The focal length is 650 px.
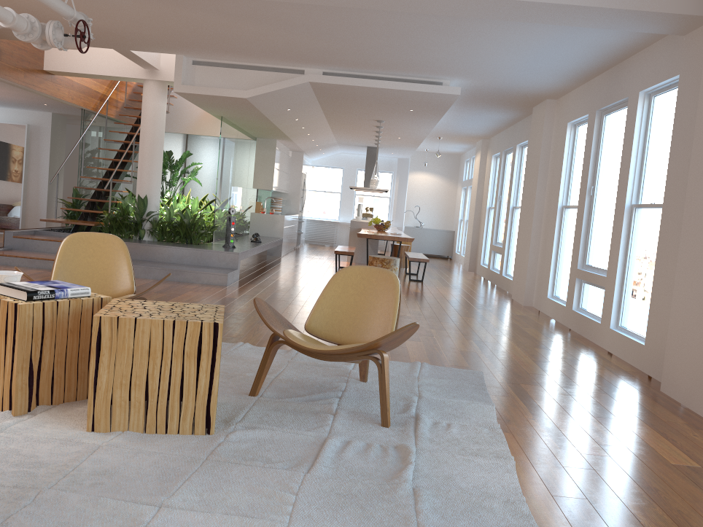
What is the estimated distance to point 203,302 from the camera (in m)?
6.47

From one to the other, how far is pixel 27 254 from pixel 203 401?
629 centimetres

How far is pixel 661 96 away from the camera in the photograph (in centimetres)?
553

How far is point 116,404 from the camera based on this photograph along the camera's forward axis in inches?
111

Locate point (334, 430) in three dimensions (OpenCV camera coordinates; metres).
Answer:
(-0.08, 0.80, 3.10)

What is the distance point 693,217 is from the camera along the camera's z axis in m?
4.32

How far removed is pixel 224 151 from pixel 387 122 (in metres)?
2.71

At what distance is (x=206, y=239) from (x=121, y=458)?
7.05 meters

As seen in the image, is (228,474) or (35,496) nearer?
(35,496)

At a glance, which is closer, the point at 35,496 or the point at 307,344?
the point at 35,496

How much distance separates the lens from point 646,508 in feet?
8.47

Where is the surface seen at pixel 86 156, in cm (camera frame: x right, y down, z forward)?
(-440, -178, 1070)

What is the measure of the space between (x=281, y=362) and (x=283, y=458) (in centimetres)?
160

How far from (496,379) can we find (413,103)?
4984 mm

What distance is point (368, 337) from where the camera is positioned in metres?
3.70

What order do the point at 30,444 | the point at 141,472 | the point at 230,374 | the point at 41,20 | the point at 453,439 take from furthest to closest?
the point at 41,20 > the point at 230,374 > the point at 453,439 > the point at 30,444 > the point at 141,472

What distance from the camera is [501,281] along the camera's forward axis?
34.9 feet

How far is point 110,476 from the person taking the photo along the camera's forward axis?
241cm

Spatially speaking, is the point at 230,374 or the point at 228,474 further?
the point at 230,374

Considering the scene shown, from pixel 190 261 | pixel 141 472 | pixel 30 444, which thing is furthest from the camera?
pixel 190 261

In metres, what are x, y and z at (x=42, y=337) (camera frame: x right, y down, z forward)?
(-1.43, 0.34, 3.00)

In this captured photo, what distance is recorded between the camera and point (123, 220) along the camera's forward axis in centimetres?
896

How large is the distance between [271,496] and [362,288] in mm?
1713
